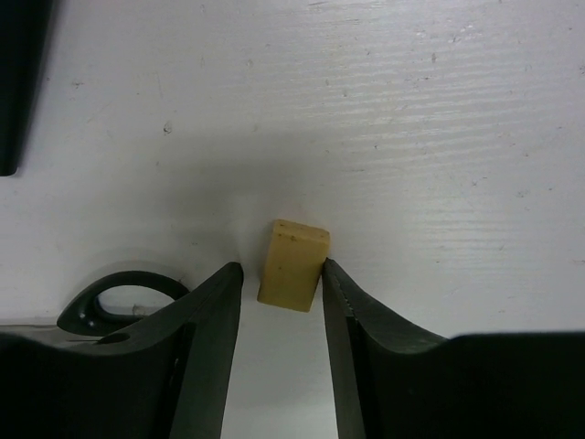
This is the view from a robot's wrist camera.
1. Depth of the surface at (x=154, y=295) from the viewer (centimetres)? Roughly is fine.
16 centimetres.
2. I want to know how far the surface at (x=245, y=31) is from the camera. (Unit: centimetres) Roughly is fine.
12 centimetres.
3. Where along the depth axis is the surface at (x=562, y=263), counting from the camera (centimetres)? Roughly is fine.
14 centimetres.
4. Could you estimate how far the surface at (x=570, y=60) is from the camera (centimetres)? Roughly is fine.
12 centimetres.
